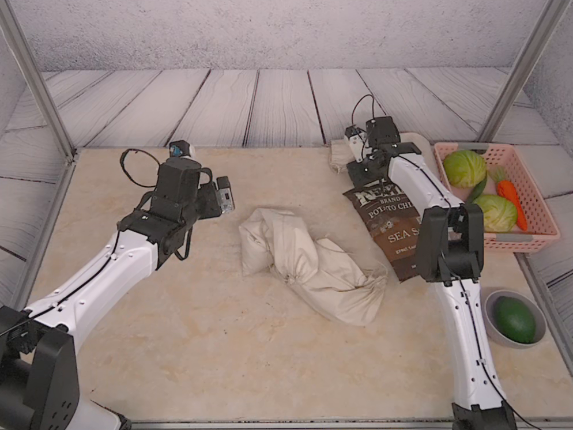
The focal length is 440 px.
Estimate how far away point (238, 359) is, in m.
0.865
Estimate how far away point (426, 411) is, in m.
0.798
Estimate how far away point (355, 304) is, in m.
0.863
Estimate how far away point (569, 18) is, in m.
0.928
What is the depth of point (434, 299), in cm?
72.5
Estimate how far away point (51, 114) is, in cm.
115.5
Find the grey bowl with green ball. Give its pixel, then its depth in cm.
(516, 318), 84.8 cm
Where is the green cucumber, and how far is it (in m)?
(477, 189), 1.117 m
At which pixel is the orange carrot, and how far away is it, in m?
(506, 188), 1.101 m
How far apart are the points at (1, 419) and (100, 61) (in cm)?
83.2
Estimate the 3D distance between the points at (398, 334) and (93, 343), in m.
0.622
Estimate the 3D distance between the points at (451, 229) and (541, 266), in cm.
43.0
